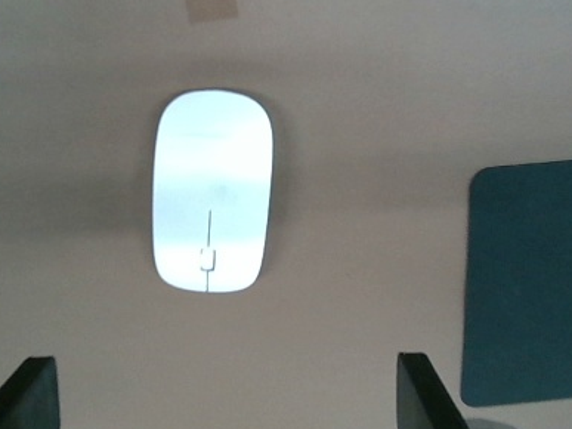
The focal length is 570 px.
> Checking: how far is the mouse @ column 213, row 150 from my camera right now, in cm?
Maybe 28.6 cm.
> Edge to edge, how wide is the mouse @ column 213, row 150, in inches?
I'd estimate 2.3 in.
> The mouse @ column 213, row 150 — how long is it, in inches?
Approximately 4.4 in.
